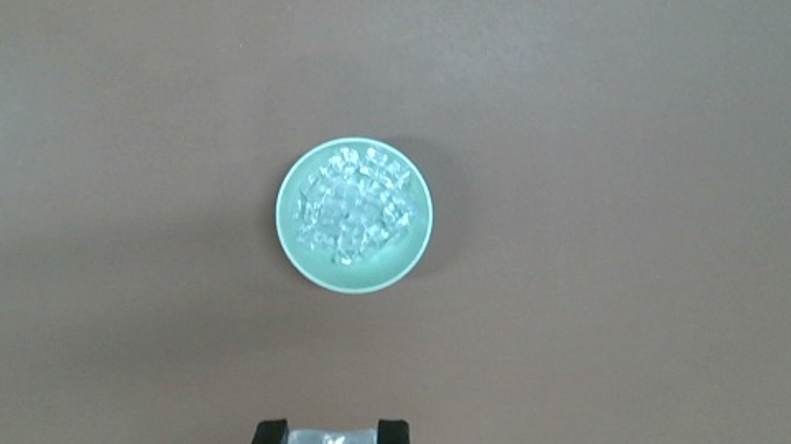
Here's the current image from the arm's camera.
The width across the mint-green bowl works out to 5.3 inches.
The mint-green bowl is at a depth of 22.6 inches.
